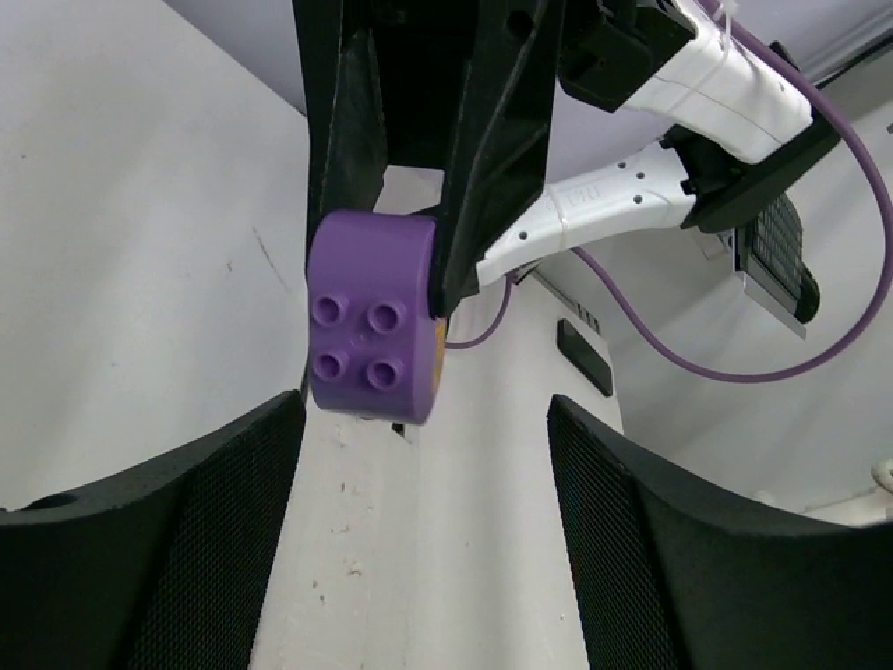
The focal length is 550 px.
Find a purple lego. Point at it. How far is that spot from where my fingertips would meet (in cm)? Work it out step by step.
Where the fingertips would meet: at (422, 403), depth ~ 14.9 cm
Purple lego: at (377, 342), depth ~ 14.8 cm
Forward = object depth - fingertip depth = 14.8 - 14.9 = -0.1 cm
Right of the fingertips ~ -1.2 cm
Down from the fingertips ~ -1.7 cm
Straight-line distance = sqrt(forward**2 + right**2 + down**2) = sqrt((-0.1)**2 + (-1.2)**2 + (-1.7)**2) = 2.1 cm
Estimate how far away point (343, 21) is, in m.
0.156
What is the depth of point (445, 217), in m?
0.150
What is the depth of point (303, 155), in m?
0.618
